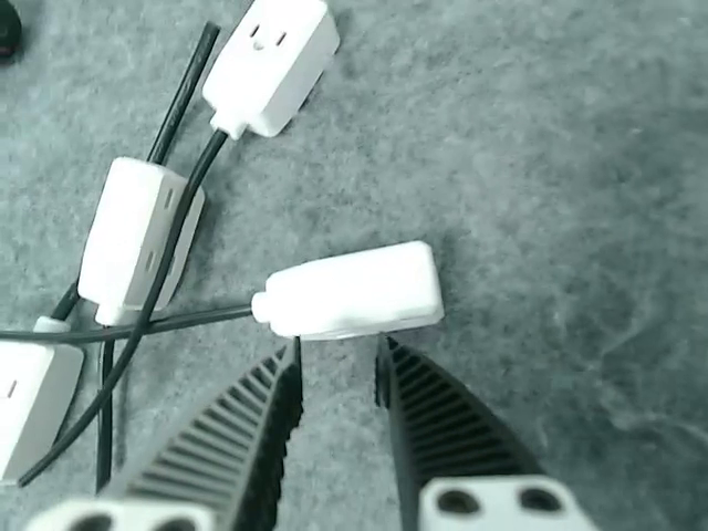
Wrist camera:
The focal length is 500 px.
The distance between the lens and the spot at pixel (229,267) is 18 centimeters.
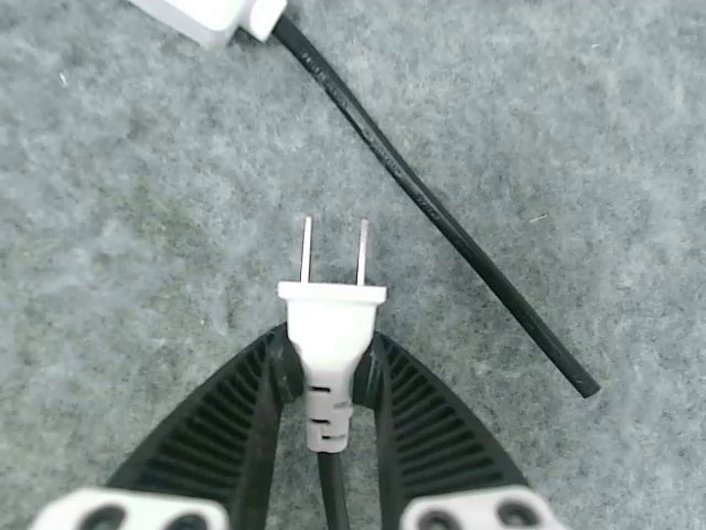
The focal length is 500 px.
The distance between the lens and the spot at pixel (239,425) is 9 centimeters.
